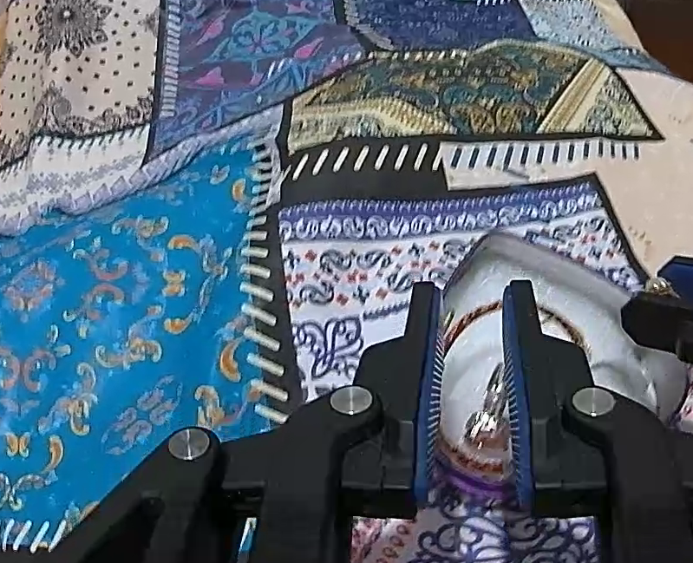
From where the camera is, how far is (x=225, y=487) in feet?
0.250

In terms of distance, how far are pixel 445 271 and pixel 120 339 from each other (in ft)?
0.485

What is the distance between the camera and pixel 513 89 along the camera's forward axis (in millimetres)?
297

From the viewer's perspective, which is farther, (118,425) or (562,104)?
(562,104)

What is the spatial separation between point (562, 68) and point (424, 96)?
0.118 meters

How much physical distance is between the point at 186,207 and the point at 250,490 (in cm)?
21.2

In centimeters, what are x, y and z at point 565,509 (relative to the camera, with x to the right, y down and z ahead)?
(3.0, 3.6, 7.1)

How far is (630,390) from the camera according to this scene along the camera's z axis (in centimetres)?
17.0

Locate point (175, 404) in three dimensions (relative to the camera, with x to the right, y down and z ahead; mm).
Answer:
(-70, 51, 204)

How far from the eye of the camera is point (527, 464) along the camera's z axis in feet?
0.248

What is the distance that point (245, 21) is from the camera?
1.555 feet

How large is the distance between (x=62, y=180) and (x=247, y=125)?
182 mm

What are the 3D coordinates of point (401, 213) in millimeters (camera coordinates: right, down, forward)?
(26, -32, 248)

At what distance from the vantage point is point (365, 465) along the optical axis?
78 millimetres

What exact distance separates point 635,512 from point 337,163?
217 millimetres

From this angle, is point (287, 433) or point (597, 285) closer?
point (287, 433)

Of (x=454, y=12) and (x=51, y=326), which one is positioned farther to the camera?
(x=454, y=12)

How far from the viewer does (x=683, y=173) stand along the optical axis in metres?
0.272

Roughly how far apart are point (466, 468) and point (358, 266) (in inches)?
4.19

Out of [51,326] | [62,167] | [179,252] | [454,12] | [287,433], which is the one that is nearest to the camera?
[287,433]

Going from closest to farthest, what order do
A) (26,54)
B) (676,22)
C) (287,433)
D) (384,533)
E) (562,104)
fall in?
(287,433), (384,533), (562,104), (26,54), (676,22)

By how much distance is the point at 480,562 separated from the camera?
162mm

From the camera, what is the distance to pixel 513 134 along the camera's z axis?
275mm
